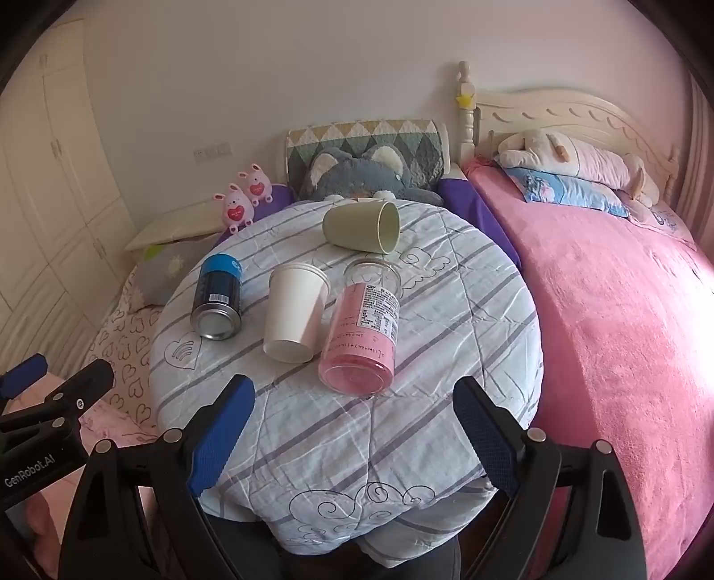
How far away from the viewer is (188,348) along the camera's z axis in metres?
0.320

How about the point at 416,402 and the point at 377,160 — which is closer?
the point at 416,402

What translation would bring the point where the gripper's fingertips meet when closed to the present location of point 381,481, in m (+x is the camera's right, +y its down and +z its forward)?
(0.024, 0.111, 0.067)

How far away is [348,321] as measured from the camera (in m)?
0.248

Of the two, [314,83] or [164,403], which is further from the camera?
[314,83]

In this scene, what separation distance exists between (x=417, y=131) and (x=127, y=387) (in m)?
1.591

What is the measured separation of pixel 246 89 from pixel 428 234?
129.2 centimetres

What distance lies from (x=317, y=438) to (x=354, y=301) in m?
0.133

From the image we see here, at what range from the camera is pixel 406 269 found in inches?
15.13

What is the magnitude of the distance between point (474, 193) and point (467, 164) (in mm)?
354

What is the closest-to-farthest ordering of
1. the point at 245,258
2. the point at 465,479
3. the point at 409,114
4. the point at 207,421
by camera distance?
the point at 207,421 → the point at 465,479 → the point at 245,258 → the point at 409,114

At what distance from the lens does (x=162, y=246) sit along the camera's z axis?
117.5 cm

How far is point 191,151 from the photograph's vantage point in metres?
1.229

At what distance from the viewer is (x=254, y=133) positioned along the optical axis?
3.836ft

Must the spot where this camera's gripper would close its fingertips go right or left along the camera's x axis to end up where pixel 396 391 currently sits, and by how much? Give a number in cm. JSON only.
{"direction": "right", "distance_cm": 4.2}

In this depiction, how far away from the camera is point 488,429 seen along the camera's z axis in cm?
7.7

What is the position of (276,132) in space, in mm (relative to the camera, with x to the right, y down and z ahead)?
(-386, -885, 1165)

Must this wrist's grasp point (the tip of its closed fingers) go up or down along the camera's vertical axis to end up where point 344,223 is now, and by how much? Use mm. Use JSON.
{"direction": "up", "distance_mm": 158}

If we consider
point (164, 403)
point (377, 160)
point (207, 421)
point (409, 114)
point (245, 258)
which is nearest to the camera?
point (207, 421)

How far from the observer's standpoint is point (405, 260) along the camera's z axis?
39.5cm

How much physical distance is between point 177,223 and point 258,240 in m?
1.238

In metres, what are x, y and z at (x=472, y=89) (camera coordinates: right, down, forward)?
(0.526, -0.946, 0.835)

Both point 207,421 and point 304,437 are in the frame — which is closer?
point 207,421

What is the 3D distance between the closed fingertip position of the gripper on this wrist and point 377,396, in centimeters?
13.7

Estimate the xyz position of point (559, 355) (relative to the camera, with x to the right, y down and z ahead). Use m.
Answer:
(0.446, 0.107, 0.462)

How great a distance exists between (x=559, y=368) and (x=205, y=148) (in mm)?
1816

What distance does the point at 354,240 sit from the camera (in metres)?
0.401
